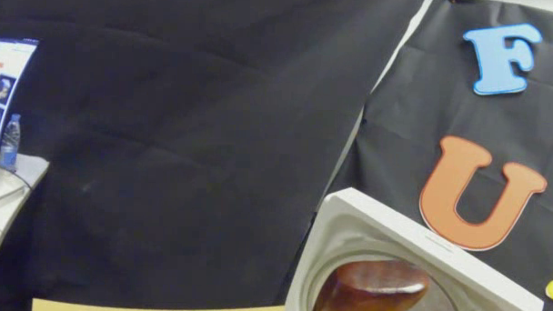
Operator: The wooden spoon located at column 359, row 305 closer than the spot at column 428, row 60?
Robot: Yes.
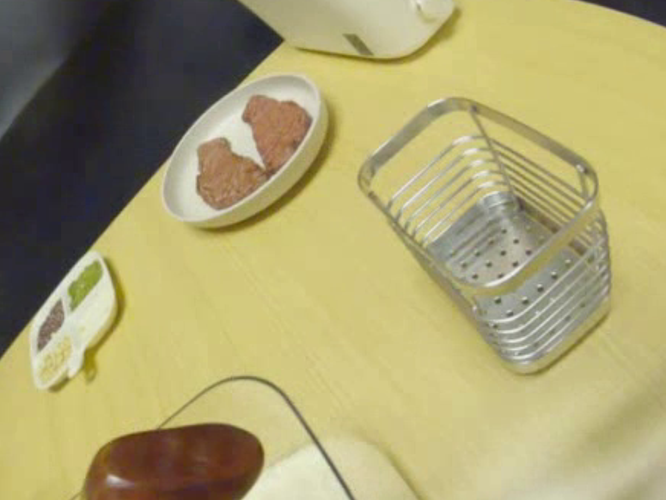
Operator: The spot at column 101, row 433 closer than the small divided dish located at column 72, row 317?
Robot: Yes.
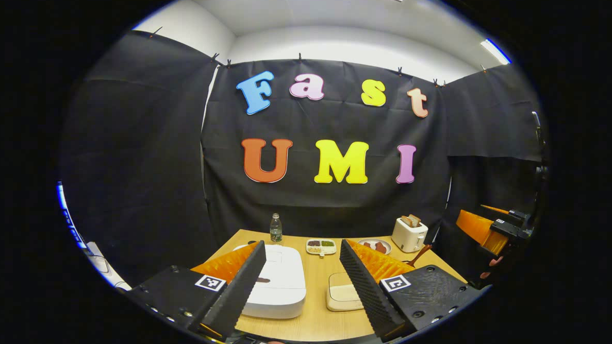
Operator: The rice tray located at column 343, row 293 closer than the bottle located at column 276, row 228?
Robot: Yes.
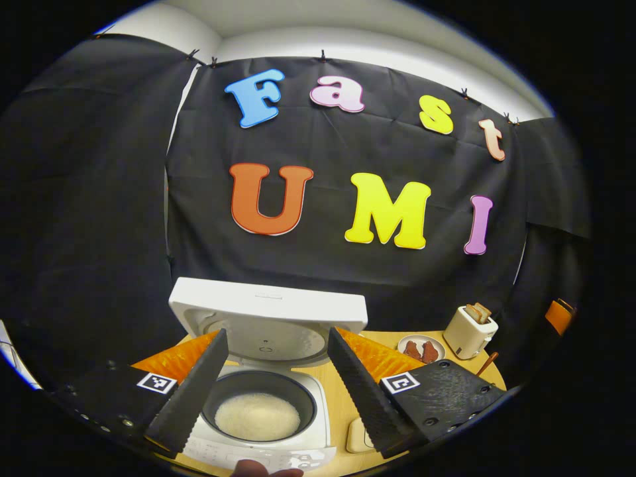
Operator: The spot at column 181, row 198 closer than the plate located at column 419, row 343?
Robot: No.
